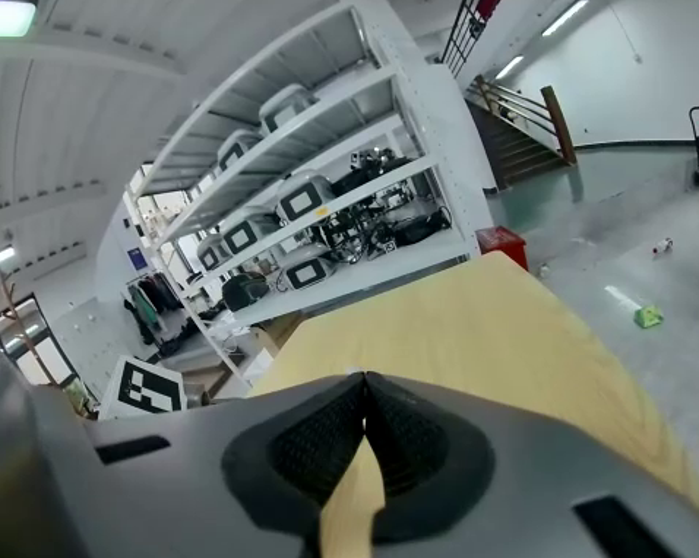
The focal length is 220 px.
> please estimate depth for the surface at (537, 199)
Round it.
2.20 m from the camera.
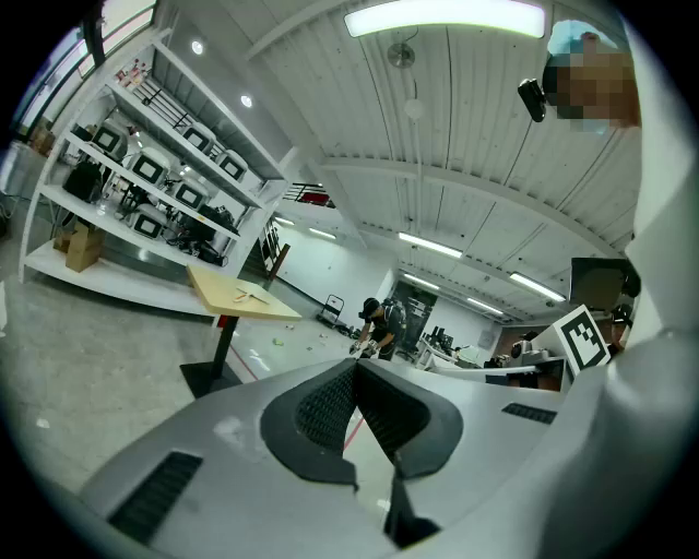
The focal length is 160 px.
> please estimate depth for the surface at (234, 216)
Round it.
1.82 m from the camera.
